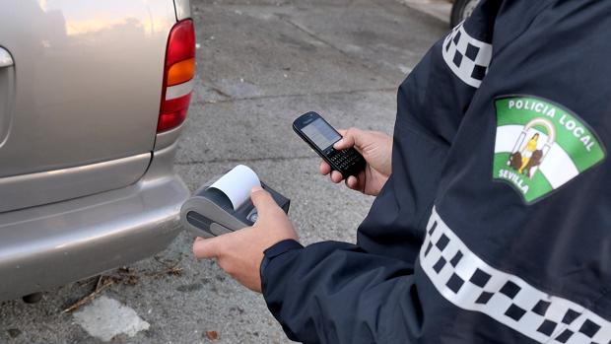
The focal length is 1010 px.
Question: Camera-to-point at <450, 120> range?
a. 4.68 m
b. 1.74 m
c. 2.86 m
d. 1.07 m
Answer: d.

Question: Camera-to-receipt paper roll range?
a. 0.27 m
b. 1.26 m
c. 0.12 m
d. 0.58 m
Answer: b.

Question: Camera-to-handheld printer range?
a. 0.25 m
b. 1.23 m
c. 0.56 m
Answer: b.

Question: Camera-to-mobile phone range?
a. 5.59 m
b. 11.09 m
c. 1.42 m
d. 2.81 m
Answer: c.

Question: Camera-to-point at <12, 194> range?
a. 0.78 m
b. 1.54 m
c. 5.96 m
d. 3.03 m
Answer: b.

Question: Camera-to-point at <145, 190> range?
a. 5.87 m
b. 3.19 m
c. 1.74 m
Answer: c.

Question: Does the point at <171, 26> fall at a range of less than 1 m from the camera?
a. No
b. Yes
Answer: a.

